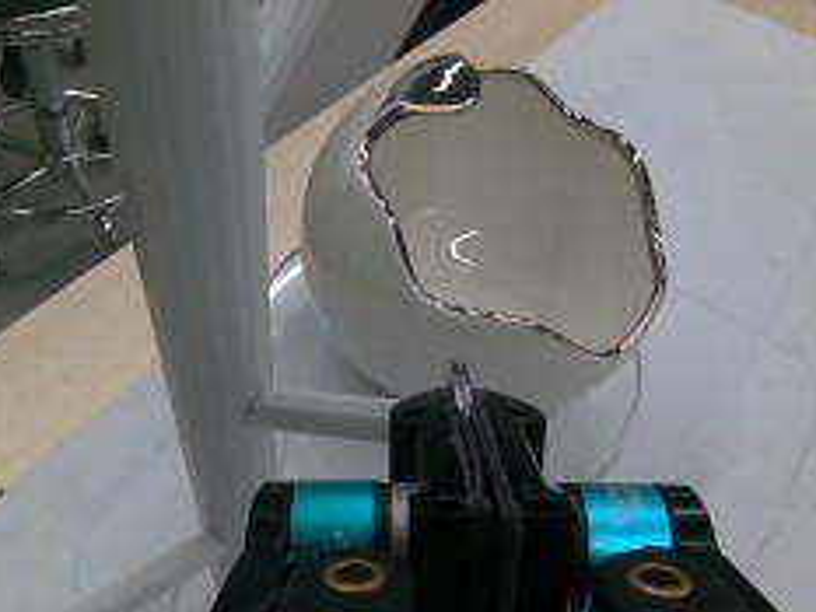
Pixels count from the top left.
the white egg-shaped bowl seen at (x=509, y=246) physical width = 12 centimetres
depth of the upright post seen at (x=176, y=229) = 10 centimetres
